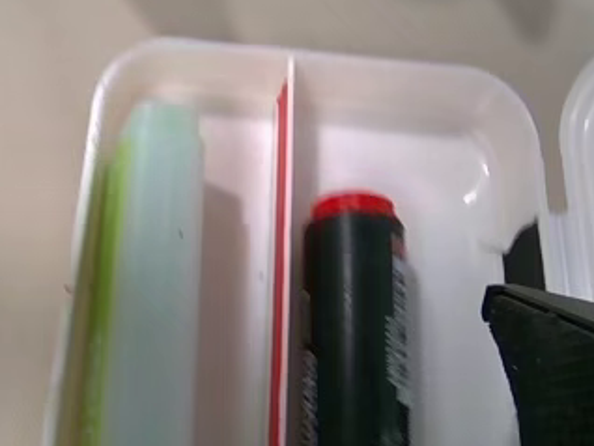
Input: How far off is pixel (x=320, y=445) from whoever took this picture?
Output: Around 13.5 centimeters
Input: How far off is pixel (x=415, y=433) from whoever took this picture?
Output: Around 14.9 centimeters
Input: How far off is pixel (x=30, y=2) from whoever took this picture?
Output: Around 17.4 centimeters
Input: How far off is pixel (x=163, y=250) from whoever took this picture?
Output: Around 13.9 centimeters
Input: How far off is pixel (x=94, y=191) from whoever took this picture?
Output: Around 15.4 centimeters
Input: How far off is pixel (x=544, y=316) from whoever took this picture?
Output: Around 9.4 centimeters
